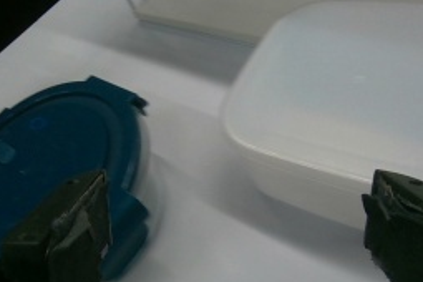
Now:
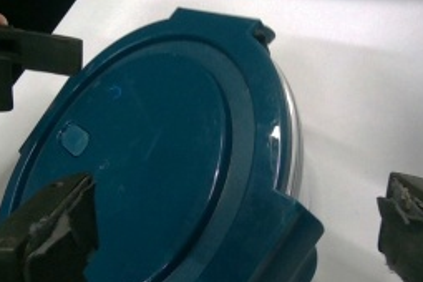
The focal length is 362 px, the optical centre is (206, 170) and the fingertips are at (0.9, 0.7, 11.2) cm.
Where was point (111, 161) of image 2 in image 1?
[30, 170]
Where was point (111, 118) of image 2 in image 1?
[33, 141]
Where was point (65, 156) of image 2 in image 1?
out of view
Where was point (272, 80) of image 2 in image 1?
[137, 131]
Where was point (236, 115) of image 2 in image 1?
[113, 148]
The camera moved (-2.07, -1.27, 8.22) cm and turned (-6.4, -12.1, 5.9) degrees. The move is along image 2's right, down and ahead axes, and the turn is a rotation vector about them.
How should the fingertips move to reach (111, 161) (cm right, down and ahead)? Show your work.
Match in image 1: (30, 170)
Lens distortion: small
Without the rotation = (30, 170) rotated by (6.4, 12.1, -5.9) degrees = (115, 144)
Disparity in y = 144 - 161 = -17 px
Pixels from centre = 144 - 170 = -26 px
Depth = (focal length × move down - pixels from centre × move ahead) / disparity = (362 × (-1.27) - (-26) × 8.22) / (-17) = (-459.74 - (-213.72)) / (-17) = -246.02 / (-17) = 14.5 cm
Right of the camera = (x - centre x) × depth / focal length = (111 - 206) × 14.5 / 362 = -3.8 cm
Down from the camera = (y - centre y) × depth / focal length = (161 - 170) × 14.5 / 362 = -0.4 cm
Offset = (right, down, depth) - fingertips = (-3.8, -0.4, 14.5) - (0.9, 0.7, 11.2) = (-4.7, -1.1, 3.3) cm
Between the fingers? no
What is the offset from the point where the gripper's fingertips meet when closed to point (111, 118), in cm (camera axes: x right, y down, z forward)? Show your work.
Match in image 1: (33, 141)
Lens distortion: small
Without the rotation = (33, 141) rotated by (6.4, 12.1, -5.9) degrees = (114, 117)
Disparity in x = 114 - 111 = 3 px, too small to triangulate
Depth ≈ 15.4 cm
Right of the camera = (x - centre x) × depth / focal length = (111 - 206) × 15.4 / 362 = -4.0 cm
Down from the camera = (y - centre y) × depth / focal length = (118 - 170) × 15.4 / 362 = -2.2 cm
Offset = (right, down, depth) - fingertips = (-4.0, -2.2, 15.4) - (0.9, 0.7, 11.2) = (-4.9, -2.9, 4.2) cm
Between the fingers? no
